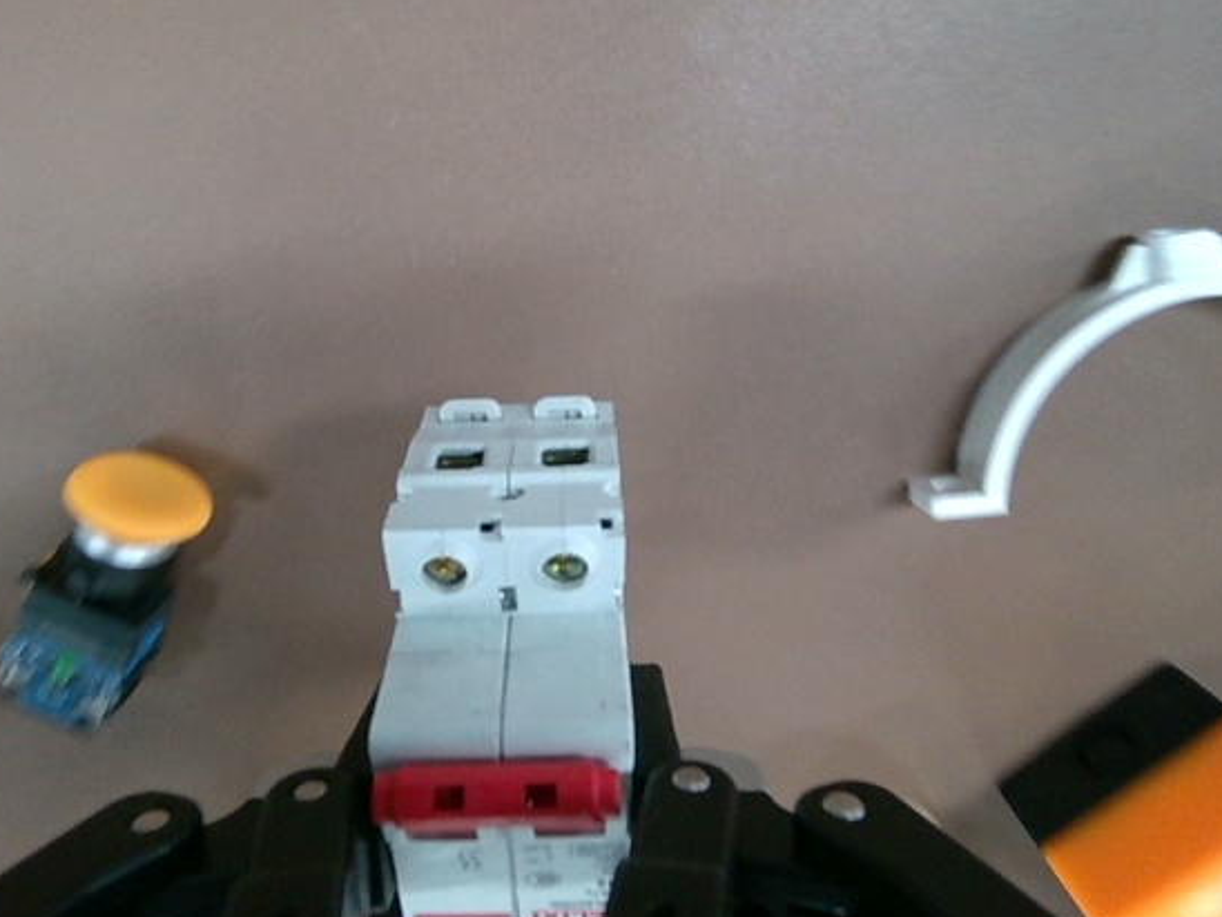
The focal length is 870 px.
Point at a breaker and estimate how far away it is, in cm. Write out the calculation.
Position in the image: (500, 726)
Edge pixels: (389, 662), (627, 662)
Size in the image = 627 − 389 = 238 px
Physical size ≈ 3.4 cm
Distance from the camera = focal length × physical size ÷ size in the image = 870 × 3.4 ÷ 238 = 12.4 cm
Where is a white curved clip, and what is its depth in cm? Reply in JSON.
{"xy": [1169, 268], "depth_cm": 23.6}
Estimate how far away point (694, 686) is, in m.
0.283
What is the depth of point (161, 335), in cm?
25.7
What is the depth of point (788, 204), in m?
0.247
